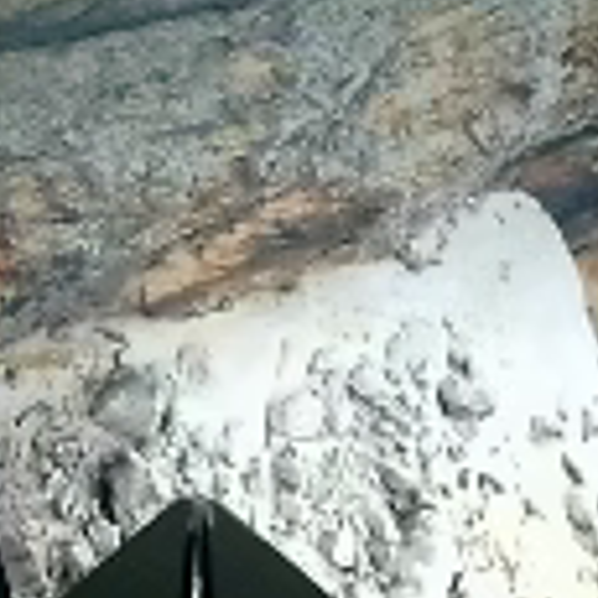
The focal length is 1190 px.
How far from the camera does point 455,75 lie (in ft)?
1.900

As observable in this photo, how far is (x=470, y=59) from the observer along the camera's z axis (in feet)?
1.912

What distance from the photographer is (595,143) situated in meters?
0.550

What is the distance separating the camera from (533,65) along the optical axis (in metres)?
0.576

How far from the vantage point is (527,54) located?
0.579 metres

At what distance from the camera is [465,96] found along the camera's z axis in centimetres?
57.2

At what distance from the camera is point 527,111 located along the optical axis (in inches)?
22.17
